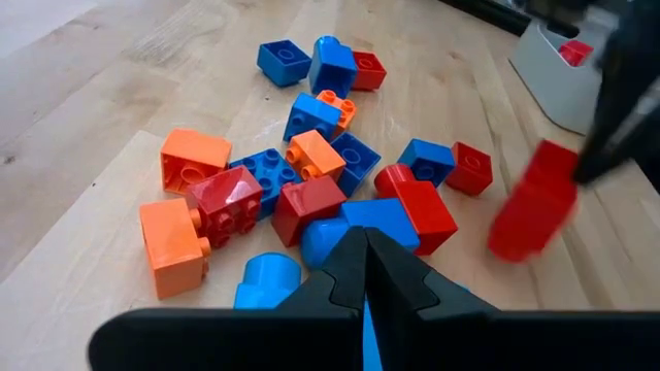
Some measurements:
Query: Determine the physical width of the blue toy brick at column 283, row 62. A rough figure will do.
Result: 4 centimetres.
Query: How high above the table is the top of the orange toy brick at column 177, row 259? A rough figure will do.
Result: 3 centimetres.
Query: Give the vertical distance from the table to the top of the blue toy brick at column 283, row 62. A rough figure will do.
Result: 2 centimetres.
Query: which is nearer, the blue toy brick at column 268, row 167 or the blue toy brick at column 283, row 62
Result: The blue toy brick at column 268, row 167.
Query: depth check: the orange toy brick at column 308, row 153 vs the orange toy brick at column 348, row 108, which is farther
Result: The orange toy brick at column 348, row 108.
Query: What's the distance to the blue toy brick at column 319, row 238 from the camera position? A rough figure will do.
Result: 17 centimetres.
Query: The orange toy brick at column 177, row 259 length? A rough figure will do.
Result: 4 centimetres.
